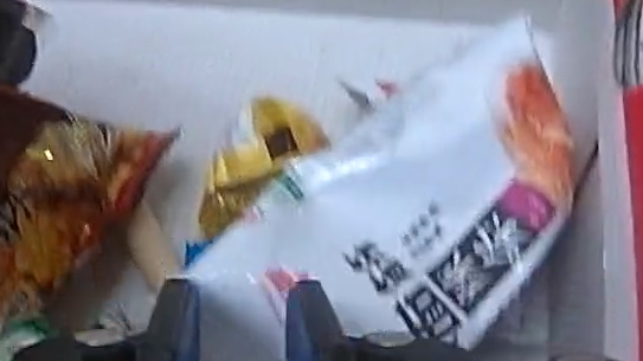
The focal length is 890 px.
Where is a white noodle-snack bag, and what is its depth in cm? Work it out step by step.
Location: (435, 208)
Edge pixels: (320, 152), (479, 337)
Apparent size = sqrt((479 - 320)^2 + (337 - 152)^2) = 244 px
Actual size ≈ 5.9 cm
Depth = focal length * actual size / apparent size = 890 * 5.9 / 244 = 21.5 cm
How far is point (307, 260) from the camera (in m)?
0.19
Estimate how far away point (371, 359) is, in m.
0.10
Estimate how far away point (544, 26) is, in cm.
32.0
